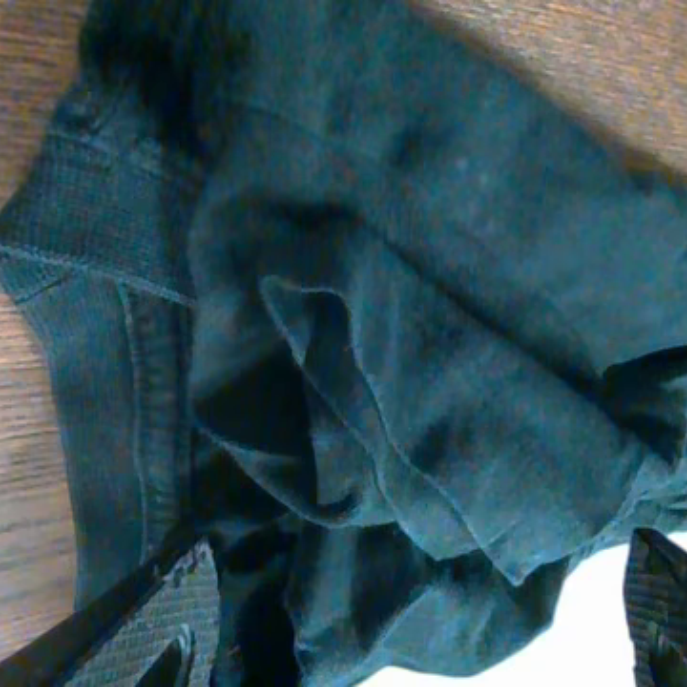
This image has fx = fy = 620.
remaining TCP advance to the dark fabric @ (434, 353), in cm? 4.6 cm.
